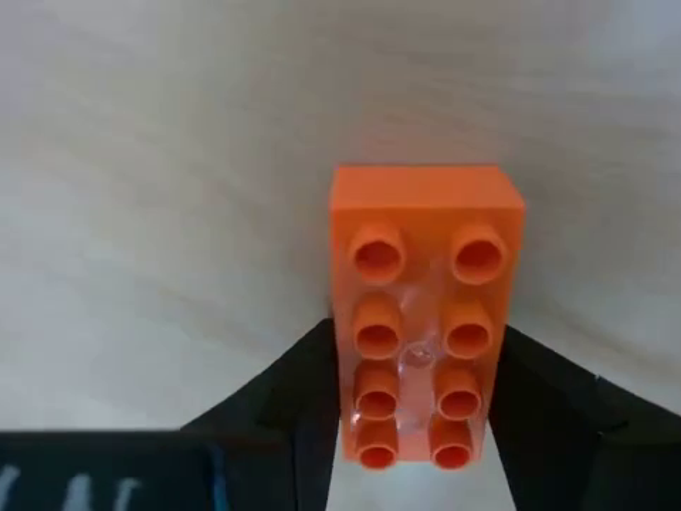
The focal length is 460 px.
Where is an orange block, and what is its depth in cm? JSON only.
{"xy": [422, 307], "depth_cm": 8.1}
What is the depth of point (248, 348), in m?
0.106
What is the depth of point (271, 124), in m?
0.081
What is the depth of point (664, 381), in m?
0.104
